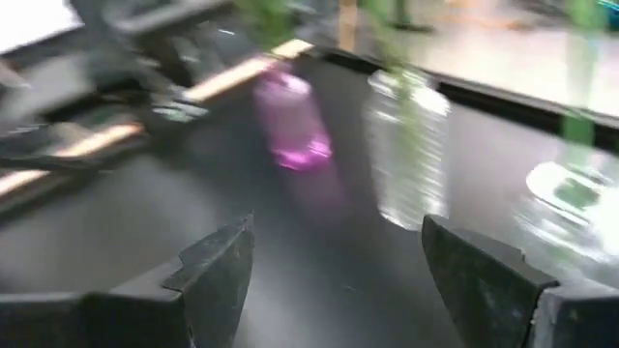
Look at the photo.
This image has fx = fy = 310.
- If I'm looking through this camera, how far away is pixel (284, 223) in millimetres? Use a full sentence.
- From where the picture was taken, pixel (284, 223) is about 323 millimetres away.
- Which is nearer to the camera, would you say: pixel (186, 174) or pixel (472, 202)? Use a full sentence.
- Comparing pixel (186, 174) and pixel (472, 202), the smaller distance from the camera belongs to pixel (472, 202).
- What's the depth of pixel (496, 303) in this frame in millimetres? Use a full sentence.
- The distance from the camera to pixel (496, 303) is 69 millimetres.
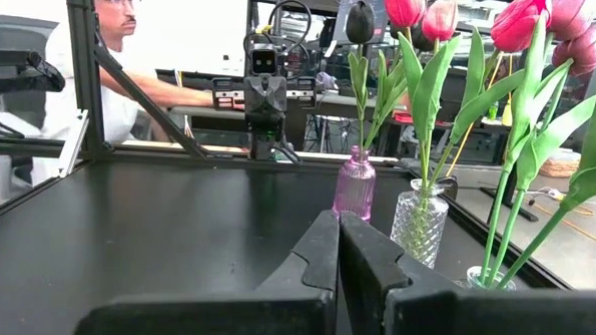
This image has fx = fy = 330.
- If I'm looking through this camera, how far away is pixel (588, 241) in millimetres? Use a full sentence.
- From where the picture was taken, pixel (588, 241) is about 2381 millimetres away.
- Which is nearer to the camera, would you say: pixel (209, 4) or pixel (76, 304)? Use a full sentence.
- Comparing pixel (209, 4) and pixel (76, 304), the smaller distance from the camera belongs to pixel (76, 304).
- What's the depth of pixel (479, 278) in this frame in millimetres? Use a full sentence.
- The distance from the camera to pixel (479, 278) is 247 millimetres.
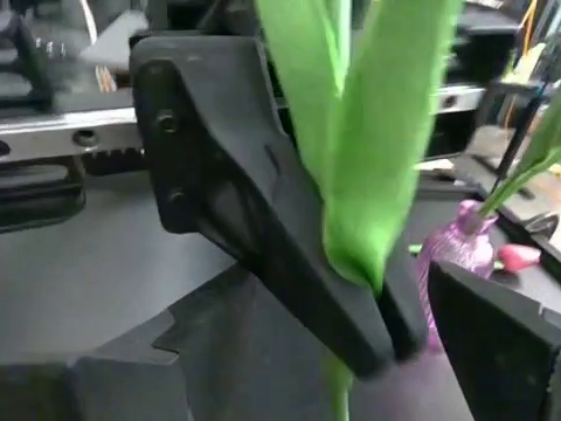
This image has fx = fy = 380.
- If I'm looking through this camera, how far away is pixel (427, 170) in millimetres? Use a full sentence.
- From where the picture was taken, pixel (427, 170) is about 630 millimetres away.
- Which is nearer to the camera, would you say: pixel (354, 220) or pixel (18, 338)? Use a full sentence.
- Comparing pixel (354, 220) and pixel (18, 338), the smaller distance from the camera belongs to pixel (354, 220).
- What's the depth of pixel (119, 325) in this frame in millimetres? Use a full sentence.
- The distance from the camera to pixel (119, 325) is 304 millimetres.
